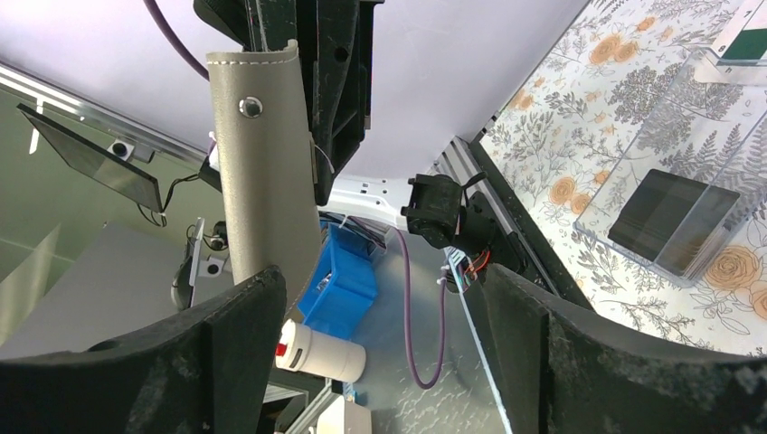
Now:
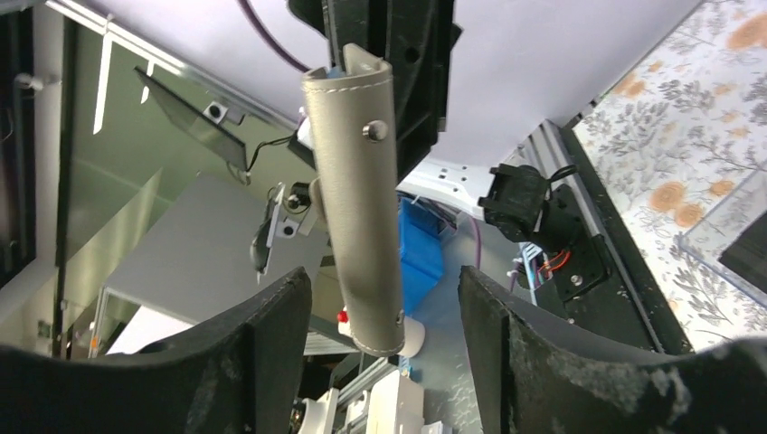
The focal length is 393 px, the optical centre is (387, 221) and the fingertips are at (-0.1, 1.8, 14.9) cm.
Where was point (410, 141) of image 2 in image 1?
[341, 138]
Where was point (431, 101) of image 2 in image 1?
[358, 100]
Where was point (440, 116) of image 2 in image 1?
[365, 114]
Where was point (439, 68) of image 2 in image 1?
[363, 69]
